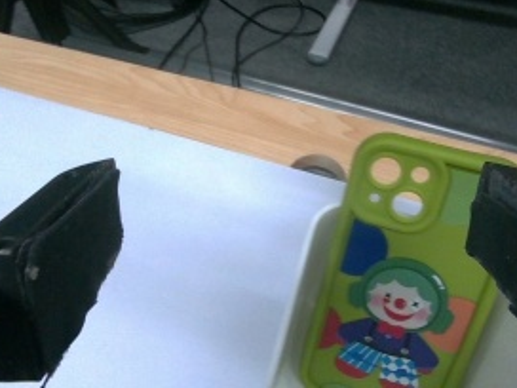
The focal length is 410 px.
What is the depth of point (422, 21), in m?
1.60
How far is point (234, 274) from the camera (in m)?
0.28
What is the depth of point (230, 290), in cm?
27.7
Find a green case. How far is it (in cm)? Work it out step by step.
Pixel: (407, 291)
Edge pixels: (332, 254), (494, 294)
Span in pixels = √((494 - 332)² + (294 - 254)²) = 167 px
Physical span ≈ 7.4 cm
Depth = focal length · physical span / span in pixels = 410 · 7.4 / 167 = 18.2 cm
